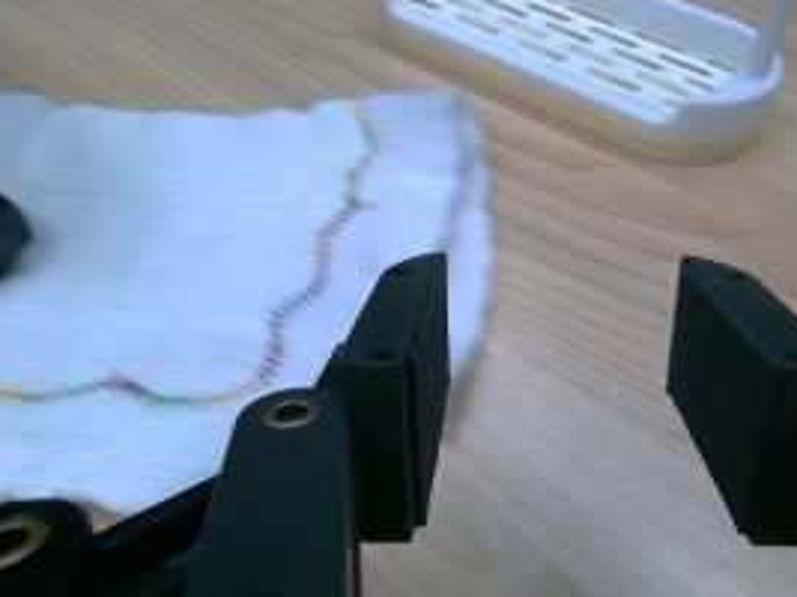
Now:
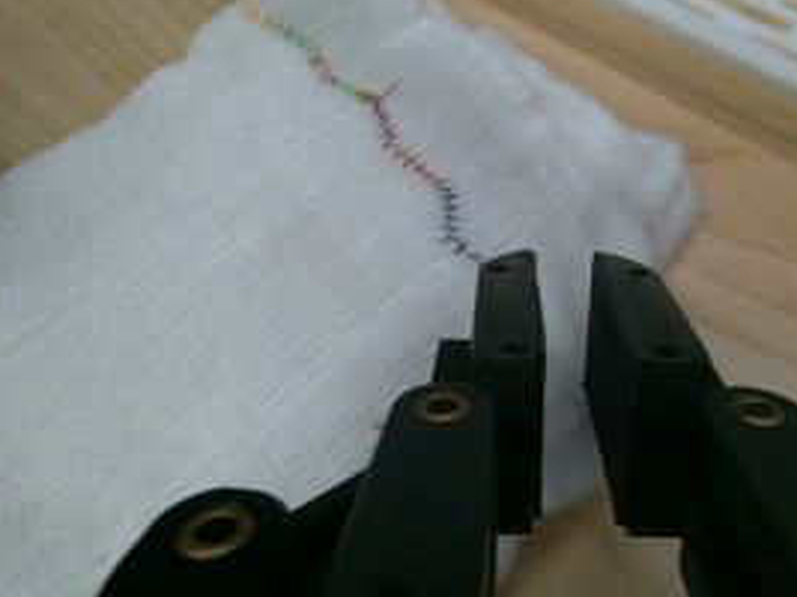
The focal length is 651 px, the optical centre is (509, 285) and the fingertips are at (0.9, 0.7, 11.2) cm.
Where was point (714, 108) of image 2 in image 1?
[594, 140]
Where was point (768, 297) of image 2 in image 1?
[627, 242]
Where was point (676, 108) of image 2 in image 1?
[568, 140]
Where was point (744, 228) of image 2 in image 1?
[613, 207]
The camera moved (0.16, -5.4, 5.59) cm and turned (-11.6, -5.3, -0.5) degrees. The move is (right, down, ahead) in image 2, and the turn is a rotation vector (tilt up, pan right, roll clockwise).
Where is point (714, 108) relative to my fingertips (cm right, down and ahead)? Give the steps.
Match in image 1: (594, 140)
Lens distortion: small
Without the rotation = (594, 140) rotated by (11.6, 5.3, 0.5) degrees = (667, -10)
Disparity in y = -10 - 108 = -118 px
Pixels from centre = -10 - 285 = -295 px
Depth = (focal length × move down - pixels from centre × move ahead) / disparity = (651 × (-5.4) - (-295) × 5.59) / (-118) = (-3515.4 - (-1649.05)) / (-118) = -1866.35 / (-118) = 15.8 cm
Right of the camera = (x - centre x) × depth / focal length = (714 - 509) × 15.8 / 651 = 5.0 cm
Down from the camera = (y - centre y) × depth / focal length = (108 - 285) × 15.8 / 651 = -4.3 cm
Offset = (right, down, depth) - fingertips = (5.0, -4.3, 15.8) - (0.9, 0.7, 11.2) = (4.1, -5.0, 4.6) cm
Between the fingers? no
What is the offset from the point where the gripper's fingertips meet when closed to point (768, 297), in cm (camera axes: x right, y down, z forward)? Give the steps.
Match in image 1: (627, 242)
Lens distortion: small
Without the rotation = (627, 242) rotated by (11.6, 5.3, 0.5) degrees = (697, 105)
Disparity in y = 105 - 297 = -192 px
Pixels from centre = 105 - 285 = -180 px
Depth = (focal length × move down - pixels from centre × move ahead) / disparity = (651 × (-5.4) - (-180) × 5.59) / (-192) = (-3515.4 - (-1006.2)) / (-192) = -2509.2 / (-192) = 13.1 cm
Right of the camera = (x - centre x) × depth / focal length = (768 - 509) × 13.1 / 651 = 5.2 cm
Down from the camera = (y - centre y) × depth / focal length = (297 - 285) × 13.1 / 651 = 0.2 cm
Offset = (right, down, depth) - fingertips = (5.2, 0.2, 13.1) - (0.9, 0.7, 11.2) = (4.3, -0.5, 1.9) cm
Between the fingers? no
